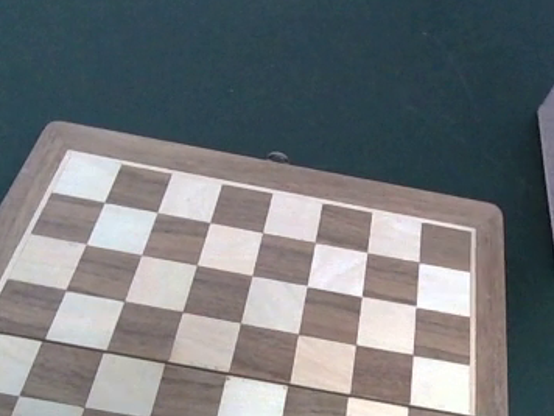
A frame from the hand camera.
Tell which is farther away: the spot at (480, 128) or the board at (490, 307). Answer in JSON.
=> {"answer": "spot at (480, 128)"}
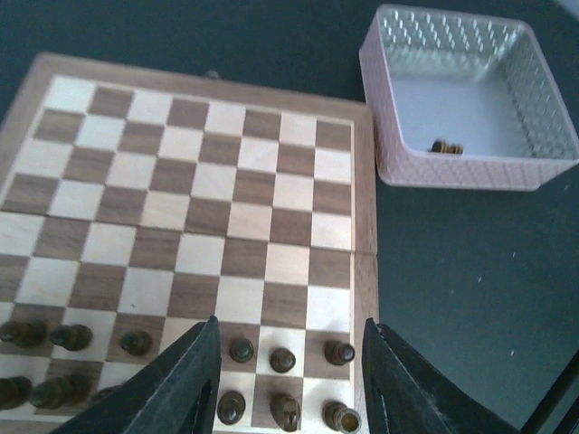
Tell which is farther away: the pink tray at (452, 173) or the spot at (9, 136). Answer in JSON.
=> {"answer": "pink tray at (452, 173)"}
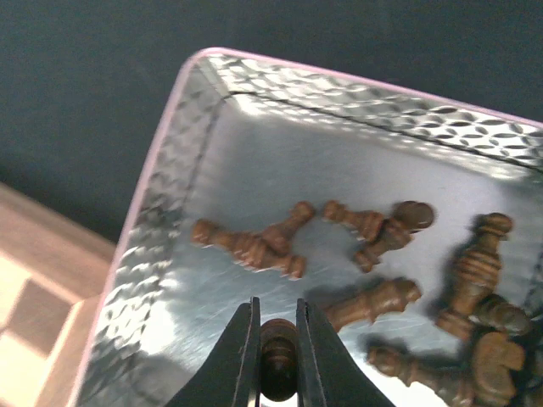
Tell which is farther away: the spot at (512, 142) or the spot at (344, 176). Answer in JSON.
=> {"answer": "spot at (344, 176)"}
